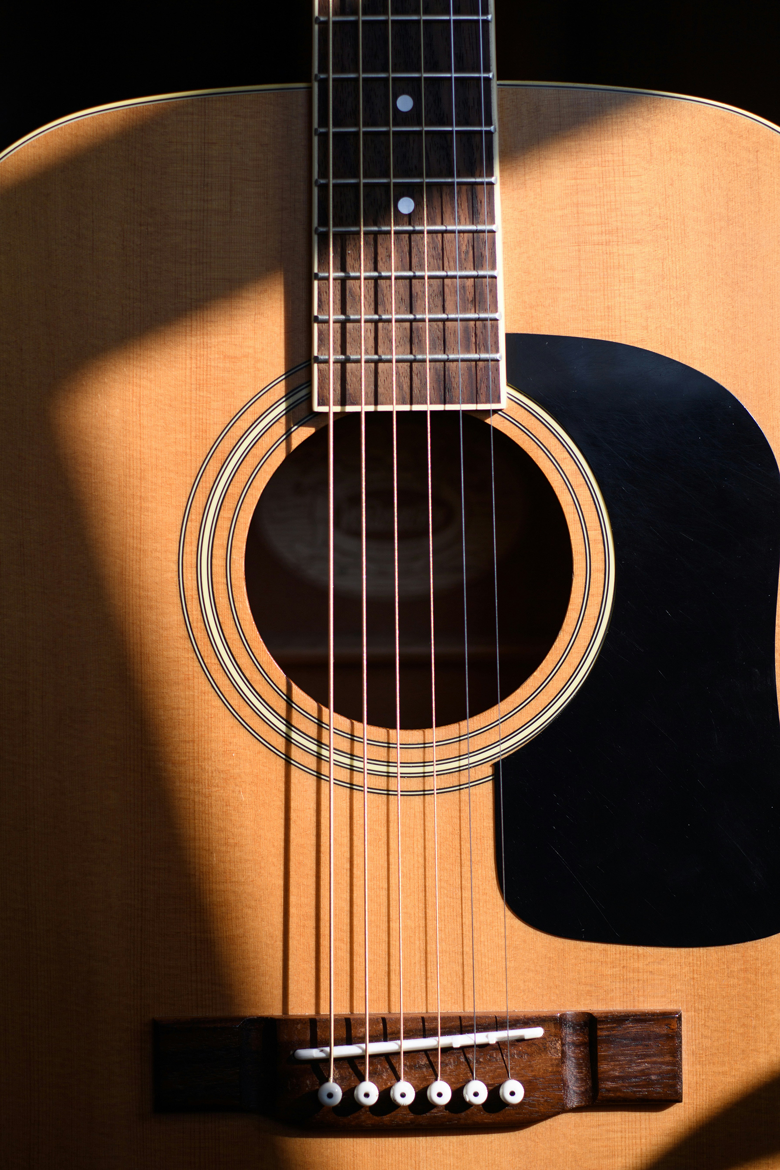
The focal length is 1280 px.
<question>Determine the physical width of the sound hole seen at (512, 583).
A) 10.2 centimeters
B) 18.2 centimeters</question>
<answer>A)</answer>
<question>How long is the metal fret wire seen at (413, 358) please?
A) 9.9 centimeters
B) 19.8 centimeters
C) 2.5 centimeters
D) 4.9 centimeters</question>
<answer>D)</answer>
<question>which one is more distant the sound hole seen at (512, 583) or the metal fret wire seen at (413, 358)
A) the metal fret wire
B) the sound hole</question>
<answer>B)</answer>
